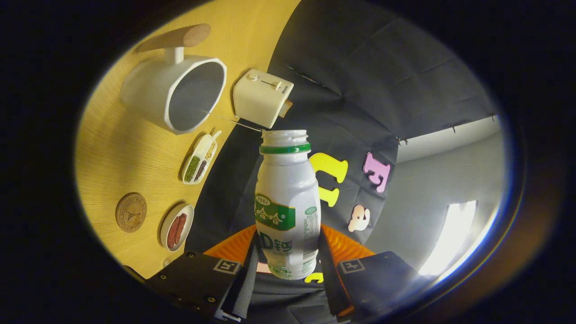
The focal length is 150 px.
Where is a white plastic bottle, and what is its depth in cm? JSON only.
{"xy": [286, 197], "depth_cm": 9.9}
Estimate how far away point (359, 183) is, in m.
1.112
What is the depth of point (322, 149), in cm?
103.6
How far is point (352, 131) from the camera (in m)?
1.170
